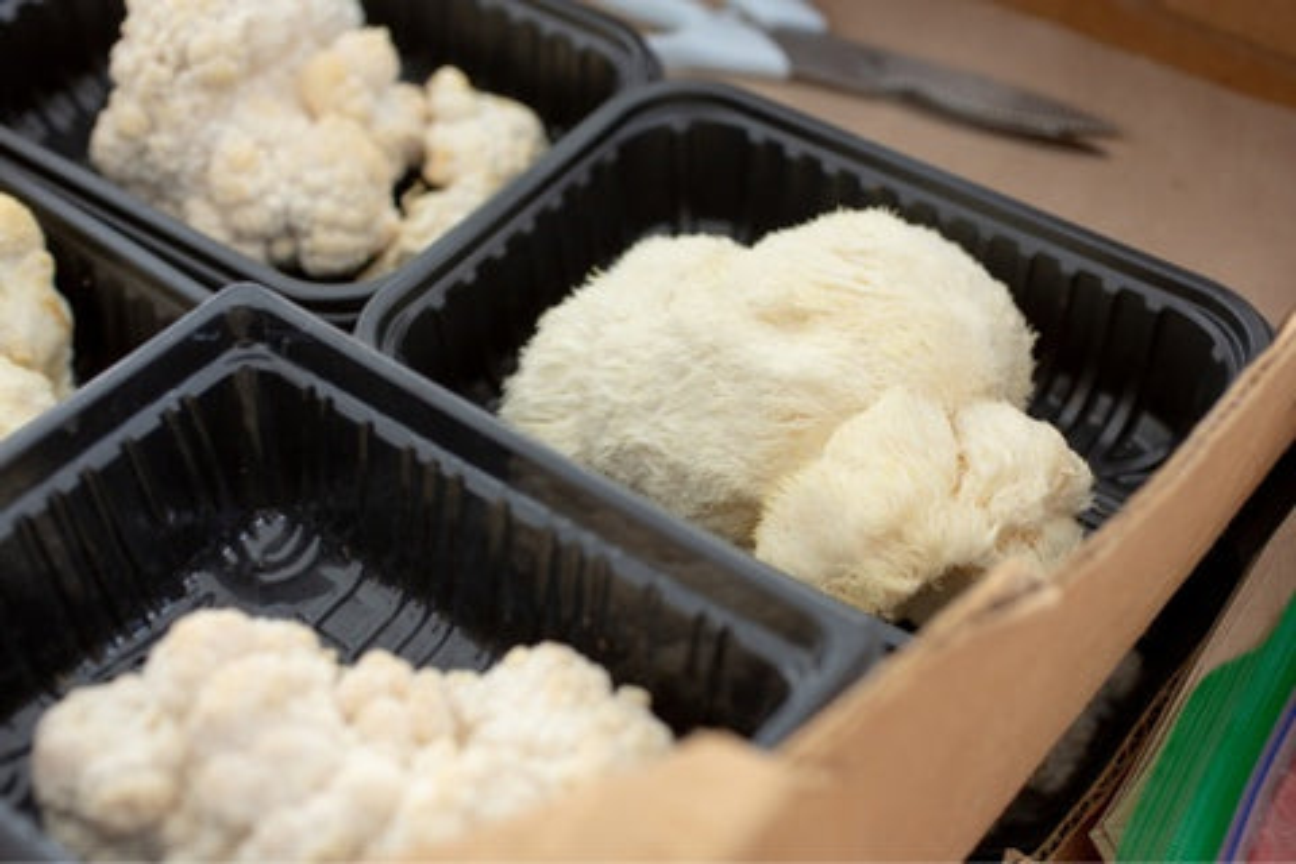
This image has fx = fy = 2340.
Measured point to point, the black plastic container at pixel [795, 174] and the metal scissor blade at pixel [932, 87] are 61 millimetres apart.
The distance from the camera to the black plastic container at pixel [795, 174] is 604 millimetres.
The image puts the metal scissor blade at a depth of 641 millimetres.
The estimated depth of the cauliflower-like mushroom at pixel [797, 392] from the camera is 512 millimetres.
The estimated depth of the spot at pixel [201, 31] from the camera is 575 millimetres.
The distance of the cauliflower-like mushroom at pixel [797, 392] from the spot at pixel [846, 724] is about 133 millimetres.
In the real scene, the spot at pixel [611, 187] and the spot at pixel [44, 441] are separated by 180 millimetres, point to point.
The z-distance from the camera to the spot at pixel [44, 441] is 486 millimetres.
